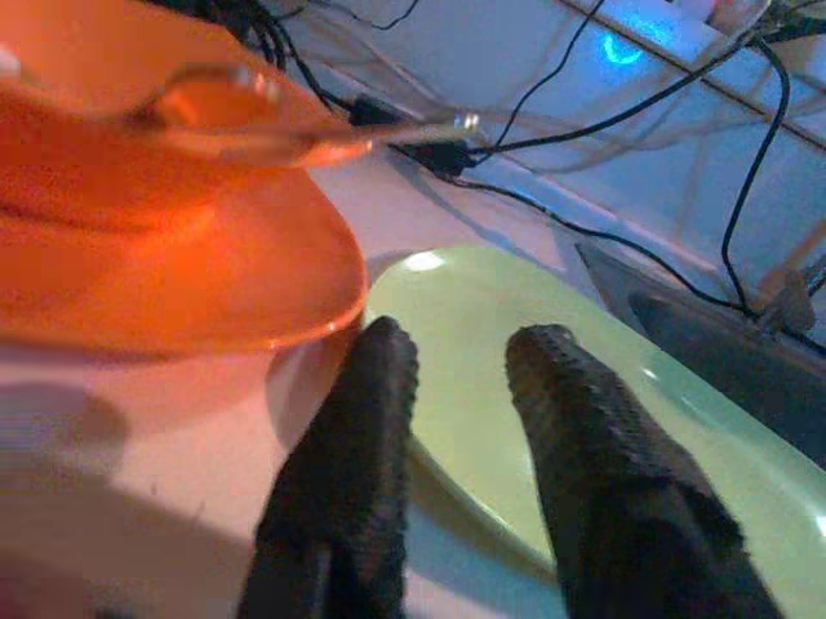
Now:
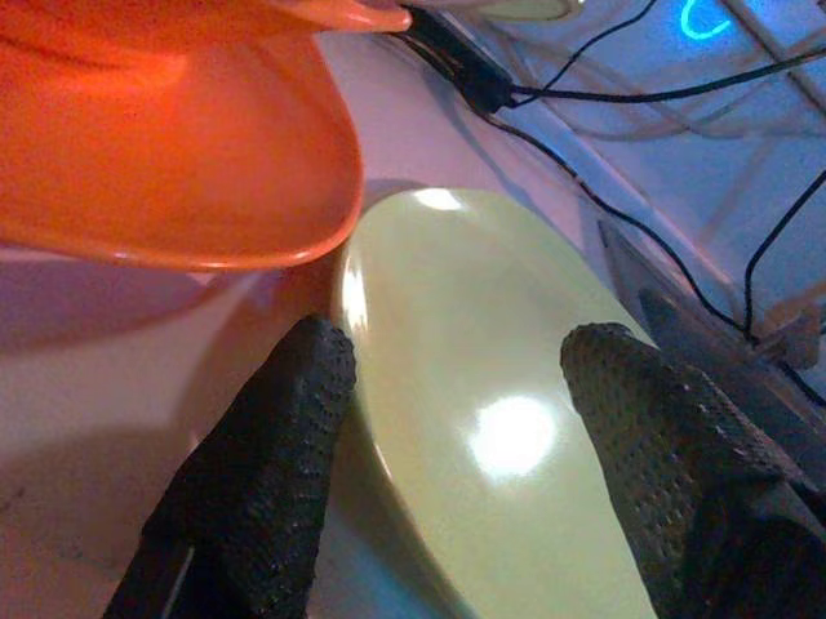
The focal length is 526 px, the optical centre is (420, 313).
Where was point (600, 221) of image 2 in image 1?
[578, 243]
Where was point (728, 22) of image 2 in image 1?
[640, 51]
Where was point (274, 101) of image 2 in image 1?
[281, 218]
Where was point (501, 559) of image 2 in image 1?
hidden
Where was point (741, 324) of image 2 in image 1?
[737, 303]
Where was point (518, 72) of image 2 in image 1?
[470, 137]
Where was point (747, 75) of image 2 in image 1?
[669, 89]
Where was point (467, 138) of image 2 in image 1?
[441, 204]
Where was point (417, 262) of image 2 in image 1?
[423, 314]
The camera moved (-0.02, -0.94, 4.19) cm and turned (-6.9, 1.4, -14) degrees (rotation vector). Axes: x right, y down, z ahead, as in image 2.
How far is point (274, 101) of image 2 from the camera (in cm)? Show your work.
In image 1: (281, 218)
Lens distortion: small
Without the rotation = (281, 218) rotated by (6.9, -1.4, 14) degrees = (299, 116)
Shift in x = 299 - 274 = 25 px
Pixels from centre = 299 - 420 = -121 px
Depth = (focal length × move right - pixels from centre × move ahead) / shift = (526 × (-0.02) - (-121) × 4.19) / 25 = (-10.52 - (-506.99)) / 25 = 496.47 / 25 = 19.9 cm
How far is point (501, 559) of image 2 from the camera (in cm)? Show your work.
In image 1: hidden, so can't triangulate
Estimated depth ≈ 12.7 cm
